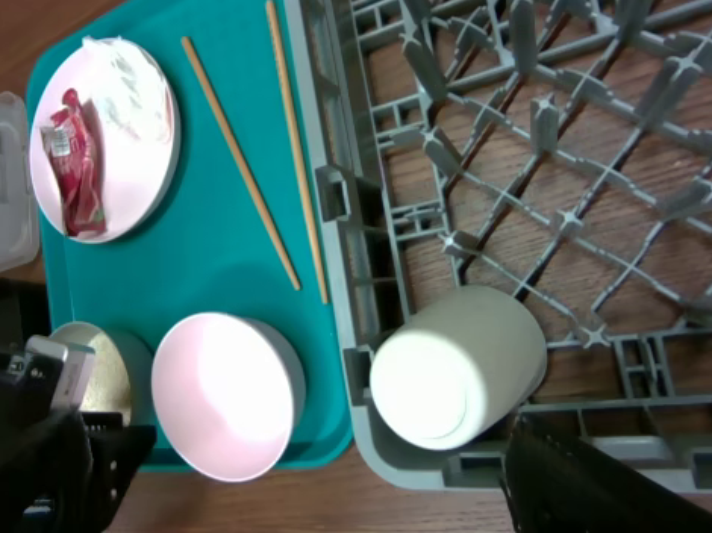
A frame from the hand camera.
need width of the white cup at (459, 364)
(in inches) about 2.3 inches
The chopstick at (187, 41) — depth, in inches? about 16.7 inches
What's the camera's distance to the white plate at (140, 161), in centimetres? about 44.2 centimetres
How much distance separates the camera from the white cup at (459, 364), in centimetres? about 21.0 centimetres
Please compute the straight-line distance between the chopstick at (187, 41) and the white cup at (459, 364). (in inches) about 14.0 inches
